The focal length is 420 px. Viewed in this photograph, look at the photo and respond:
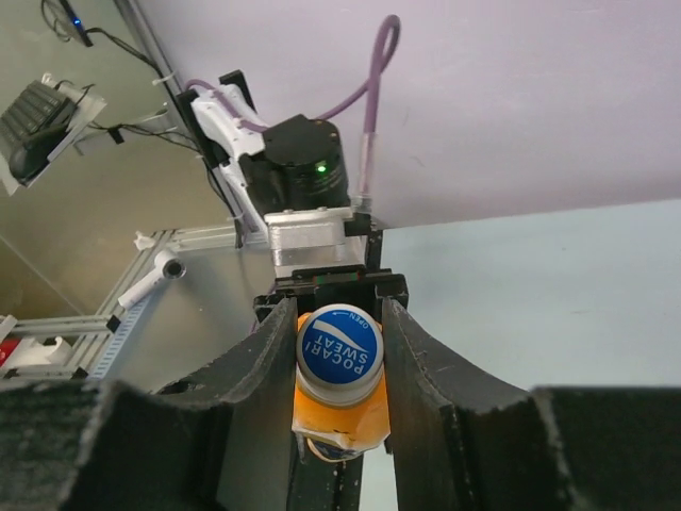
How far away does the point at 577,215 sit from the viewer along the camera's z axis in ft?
2.549

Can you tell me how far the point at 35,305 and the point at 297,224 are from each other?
6.266ft

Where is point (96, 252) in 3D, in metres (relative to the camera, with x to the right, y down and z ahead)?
(-0.807, -0.018, 1.337)

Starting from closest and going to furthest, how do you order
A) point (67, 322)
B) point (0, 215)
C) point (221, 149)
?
point (221, 149)
point (67, 322)
point (0, 215)

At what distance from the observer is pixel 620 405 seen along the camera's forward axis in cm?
3.4

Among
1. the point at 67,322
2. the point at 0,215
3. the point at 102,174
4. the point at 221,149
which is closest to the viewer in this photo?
the point at 221,149

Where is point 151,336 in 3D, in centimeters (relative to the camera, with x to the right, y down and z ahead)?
(-37.9, 15.4, 80.9)

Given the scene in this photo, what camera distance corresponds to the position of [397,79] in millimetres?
723

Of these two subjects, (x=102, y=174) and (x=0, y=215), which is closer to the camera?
(x=102, y=174)

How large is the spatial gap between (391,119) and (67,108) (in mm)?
548

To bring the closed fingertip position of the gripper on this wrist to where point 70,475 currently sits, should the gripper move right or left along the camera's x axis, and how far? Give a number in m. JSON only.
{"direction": "left", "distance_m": 0.019}

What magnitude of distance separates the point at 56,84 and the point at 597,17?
941mm

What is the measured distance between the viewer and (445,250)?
793 millimetres

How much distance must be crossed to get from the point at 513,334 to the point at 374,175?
420mm

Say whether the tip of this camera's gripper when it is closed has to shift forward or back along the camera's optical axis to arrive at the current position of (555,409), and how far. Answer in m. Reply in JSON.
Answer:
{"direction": "back", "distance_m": 0.116}

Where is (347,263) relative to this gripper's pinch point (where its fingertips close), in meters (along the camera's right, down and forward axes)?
(0.003, -0.013, 0.131)

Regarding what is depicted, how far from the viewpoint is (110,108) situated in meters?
0.818

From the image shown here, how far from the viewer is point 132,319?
0.855 m

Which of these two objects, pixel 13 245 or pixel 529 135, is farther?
pixel 13 245

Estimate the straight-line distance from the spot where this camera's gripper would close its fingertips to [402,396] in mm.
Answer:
116

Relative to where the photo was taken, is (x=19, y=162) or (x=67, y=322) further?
(x=67, y=322)

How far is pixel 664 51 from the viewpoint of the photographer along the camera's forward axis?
64.1cm

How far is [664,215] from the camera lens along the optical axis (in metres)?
0.725

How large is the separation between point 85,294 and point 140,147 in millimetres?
873

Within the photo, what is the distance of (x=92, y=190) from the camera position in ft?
3.695

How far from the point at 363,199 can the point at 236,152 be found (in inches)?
9.12

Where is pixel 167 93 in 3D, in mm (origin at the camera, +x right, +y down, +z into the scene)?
(-330, -306, 766)
